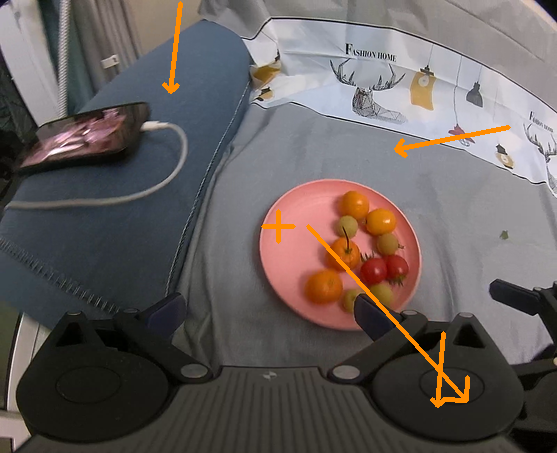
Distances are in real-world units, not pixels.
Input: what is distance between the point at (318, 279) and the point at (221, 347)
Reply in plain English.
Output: The actual distance between the point at (318, 279) and the point at (221, 347) is close to 0.121 meters.
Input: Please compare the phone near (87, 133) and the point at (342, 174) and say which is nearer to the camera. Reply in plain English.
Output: Of the two, the phone near (87, 133) and the point at (342, 174), the one nearest the camera is the phone near (87, 133).
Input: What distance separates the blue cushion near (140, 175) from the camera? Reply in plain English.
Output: The z-distance from the camera to the blue cushion near (140, 175) is 0.201 meters.
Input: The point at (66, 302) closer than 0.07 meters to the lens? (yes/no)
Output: No.
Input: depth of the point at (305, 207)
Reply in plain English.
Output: From where the picture was taken, the point at (305, 207) is about 0.335 meters away.
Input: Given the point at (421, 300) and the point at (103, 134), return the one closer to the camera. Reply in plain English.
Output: The nearer to the camera, of the point at (421, 300) and the point at (103, 134), is the point at (103, 134).
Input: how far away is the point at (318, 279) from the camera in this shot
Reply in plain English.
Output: From the lens, the point at (318, 279) is about 0.262 meters away.
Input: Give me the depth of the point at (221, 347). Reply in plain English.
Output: The z-distance from the camera to the point at (221, 347) is 0.239 meters.
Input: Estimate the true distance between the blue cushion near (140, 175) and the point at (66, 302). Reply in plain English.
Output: Measured in 3D, the distance from the blue cushion near (140, 175) to the point at (66, 302) is 0.123 meters.
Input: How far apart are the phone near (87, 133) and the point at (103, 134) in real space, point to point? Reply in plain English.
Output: In the real scene, the phone near (87, 133) and the point at (103, 134) are separated by 0.023 meters, point to point.
